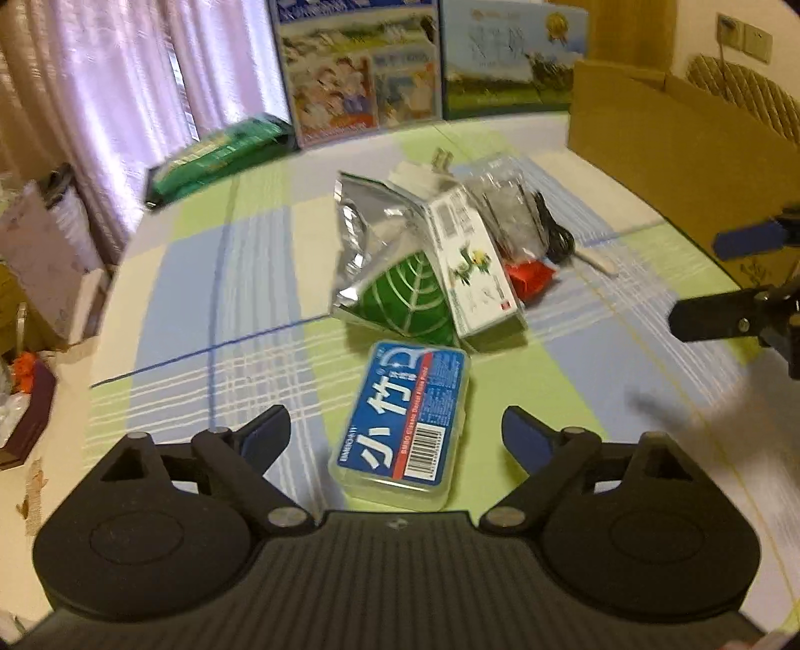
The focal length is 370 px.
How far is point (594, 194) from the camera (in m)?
0.353
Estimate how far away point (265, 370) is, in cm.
23.6
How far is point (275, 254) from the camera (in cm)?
31.9
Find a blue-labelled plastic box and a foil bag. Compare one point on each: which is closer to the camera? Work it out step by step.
Blue-labelled plastic box: pixel (402, 423), depth: about 16.9 cm
Foil bag: pixel (384, 265), depth: about 22.5 cm
Comparison: 16.9 < 22.5
Closer to the camera: blue-labelled plastic box
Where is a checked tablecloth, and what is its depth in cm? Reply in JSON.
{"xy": [200, 310], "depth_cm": 27.9}
